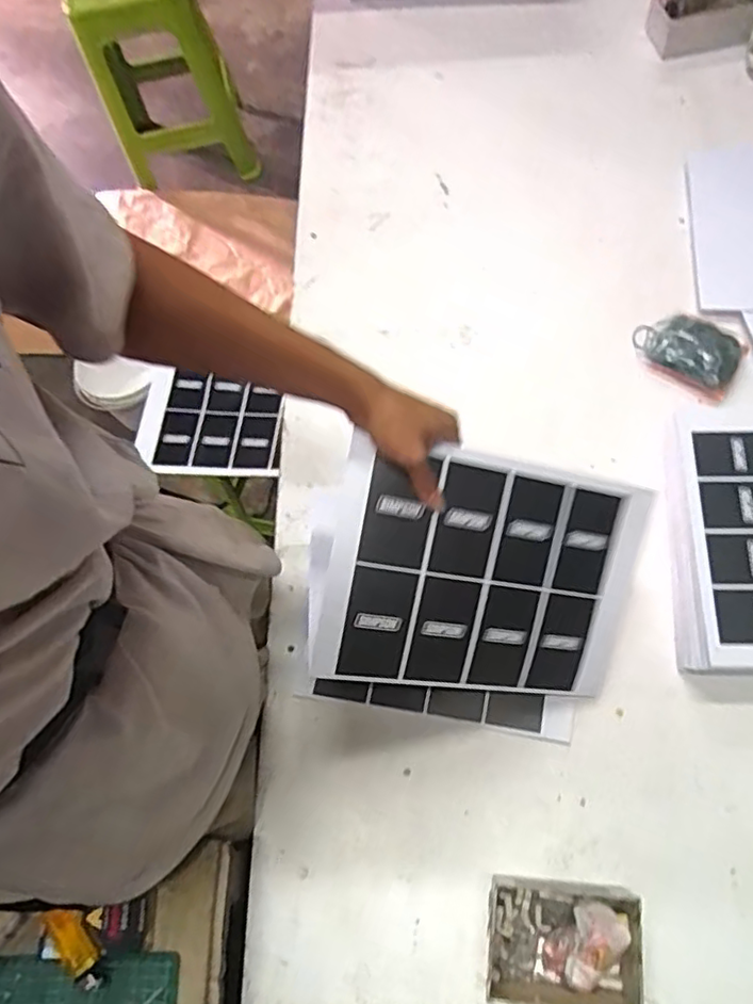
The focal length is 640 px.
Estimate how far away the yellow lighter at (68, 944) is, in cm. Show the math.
Opposite edges: (60, 909), (87, 990)
True size ≈ 7.4 cm
Size in the image = √((87 - 60)² + (990 - 909)²) = 85 px
Depth = focal length · true size / size in the image = 640 · 7.4 / 85 = 55.7 cm
